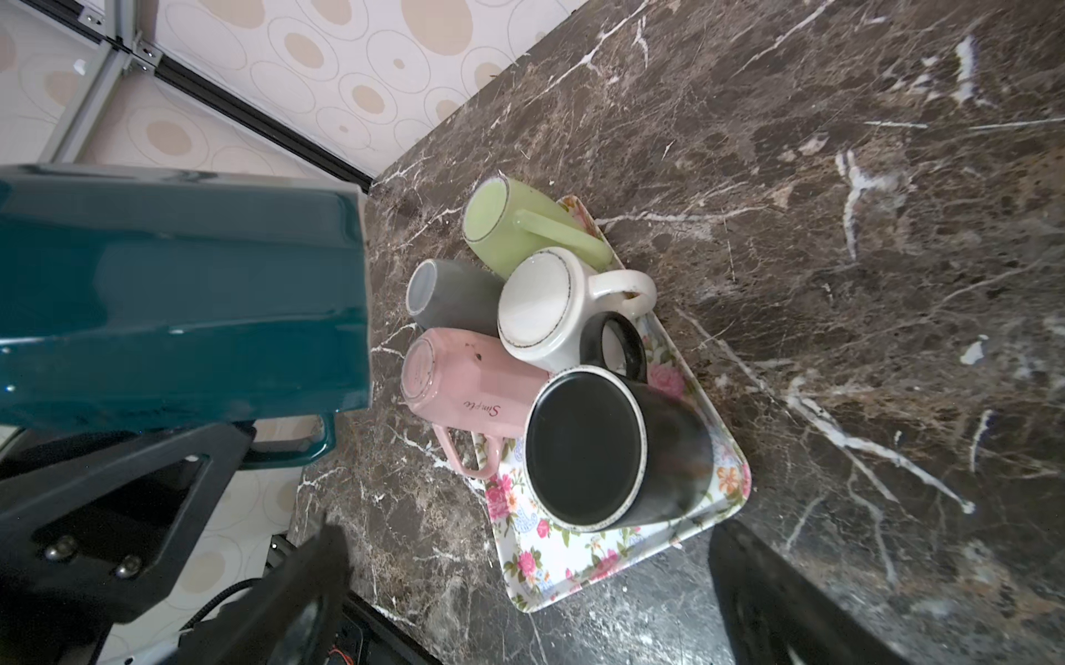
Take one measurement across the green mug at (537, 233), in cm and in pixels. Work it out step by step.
Actual size ≈ 7.1 cm
Edges: (506, 277), (558, 204)
Size in pixels = √((558 − 506)² + (277 − 204)²) = 90 px
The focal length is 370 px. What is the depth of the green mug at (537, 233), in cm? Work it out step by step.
Distance = focal length × actual size / size in pixels = 370 × 7.1 / 90 = 29.2 cm
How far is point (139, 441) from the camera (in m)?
0.134
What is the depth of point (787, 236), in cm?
24.5
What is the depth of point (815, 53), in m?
0.265
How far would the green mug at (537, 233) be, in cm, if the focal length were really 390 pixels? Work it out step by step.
Distance = focal length × actual size / size in pixels = 390 × 7.1 / 90 = 30.8 cm
